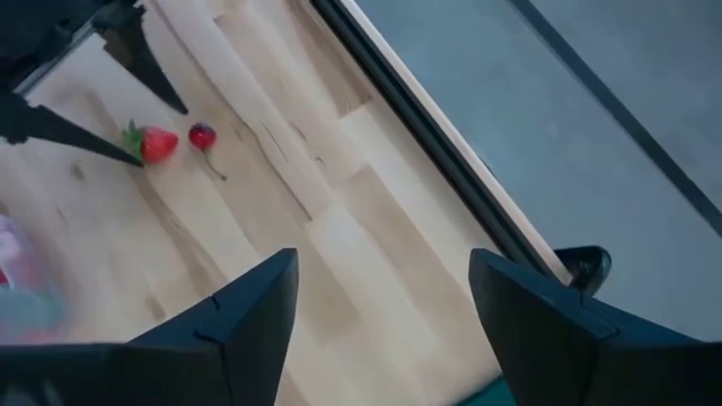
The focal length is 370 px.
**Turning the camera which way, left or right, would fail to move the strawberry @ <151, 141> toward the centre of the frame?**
right

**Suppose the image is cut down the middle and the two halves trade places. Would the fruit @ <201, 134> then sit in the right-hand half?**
yes

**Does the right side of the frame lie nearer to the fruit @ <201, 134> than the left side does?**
no

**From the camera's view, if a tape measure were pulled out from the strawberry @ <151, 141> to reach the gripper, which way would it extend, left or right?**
right

